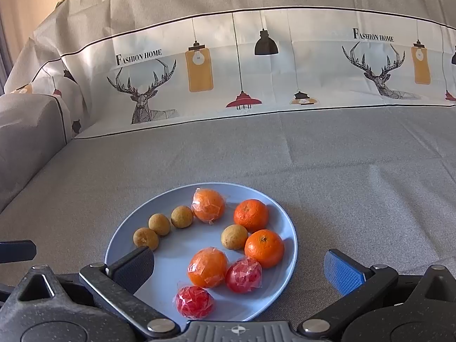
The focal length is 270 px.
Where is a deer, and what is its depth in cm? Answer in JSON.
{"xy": [143, 114], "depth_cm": 59.8}
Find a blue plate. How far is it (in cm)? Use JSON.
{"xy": [176, 249], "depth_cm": 28.1}
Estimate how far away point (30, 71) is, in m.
0.546
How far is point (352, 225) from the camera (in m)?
0.281
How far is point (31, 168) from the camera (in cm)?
40.9
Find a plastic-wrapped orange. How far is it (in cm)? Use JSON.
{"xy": [209, 204], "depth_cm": 29.0}
